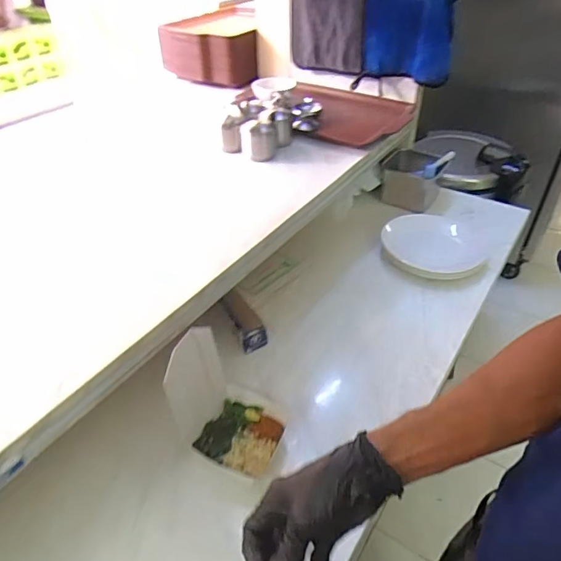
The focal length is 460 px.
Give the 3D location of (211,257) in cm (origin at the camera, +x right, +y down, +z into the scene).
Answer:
(-20.5, -6.7, 134.6)

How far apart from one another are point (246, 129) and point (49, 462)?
29.03 inches

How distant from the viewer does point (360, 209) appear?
4.169 feet

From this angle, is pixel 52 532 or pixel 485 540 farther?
pixel 52 532

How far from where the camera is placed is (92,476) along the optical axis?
2.300 feet

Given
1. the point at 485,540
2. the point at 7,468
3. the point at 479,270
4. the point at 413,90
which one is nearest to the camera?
the point at 485,540

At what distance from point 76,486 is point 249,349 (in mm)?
354

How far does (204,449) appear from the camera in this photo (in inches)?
26.74

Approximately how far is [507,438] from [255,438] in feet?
1.34

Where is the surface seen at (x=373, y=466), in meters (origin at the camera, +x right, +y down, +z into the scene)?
(0.076, 0.152, 0.372)

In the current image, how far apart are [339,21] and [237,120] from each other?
0.47 meters

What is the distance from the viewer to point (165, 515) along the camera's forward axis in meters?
0.67

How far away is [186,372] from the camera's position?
27.51 inches

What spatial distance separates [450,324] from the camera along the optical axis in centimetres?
103.2

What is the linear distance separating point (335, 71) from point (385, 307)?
0.72 metres

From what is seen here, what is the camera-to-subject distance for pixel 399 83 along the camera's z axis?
4.057 ft

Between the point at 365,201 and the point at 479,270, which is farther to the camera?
the point at 365,201

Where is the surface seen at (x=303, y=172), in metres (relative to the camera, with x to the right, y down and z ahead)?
(0.051, -0.246, 1.035)

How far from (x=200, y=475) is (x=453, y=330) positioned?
2.063 ft

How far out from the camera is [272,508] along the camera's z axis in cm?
40.3

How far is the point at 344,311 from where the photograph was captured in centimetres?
106.1

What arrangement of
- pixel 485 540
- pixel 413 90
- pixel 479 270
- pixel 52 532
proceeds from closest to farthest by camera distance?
pixel 485 540
pixel 52 532
pixel 479 270
pixel 413 90
